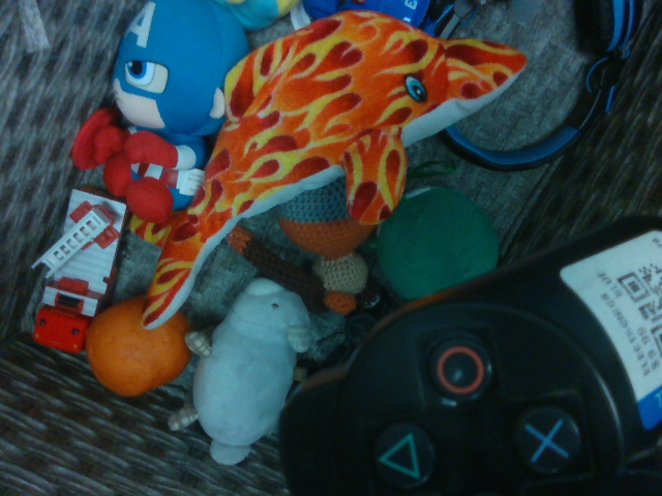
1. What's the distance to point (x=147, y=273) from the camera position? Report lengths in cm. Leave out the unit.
39.7
